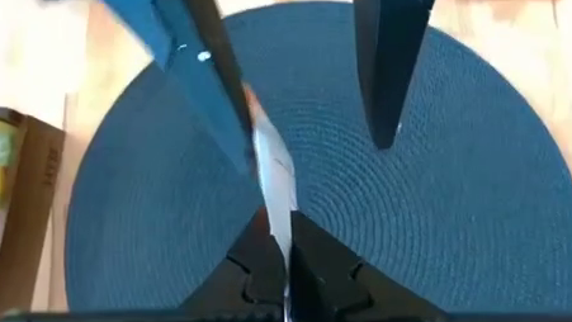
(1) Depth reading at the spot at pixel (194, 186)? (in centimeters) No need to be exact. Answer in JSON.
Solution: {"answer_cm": 32}
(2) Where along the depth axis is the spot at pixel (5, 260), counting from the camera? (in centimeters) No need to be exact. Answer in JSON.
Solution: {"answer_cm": 29}
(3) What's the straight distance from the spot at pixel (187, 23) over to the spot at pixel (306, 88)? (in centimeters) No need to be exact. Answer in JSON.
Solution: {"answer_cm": 26}
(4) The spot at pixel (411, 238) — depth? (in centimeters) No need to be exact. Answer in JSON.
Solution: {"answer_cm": 30}
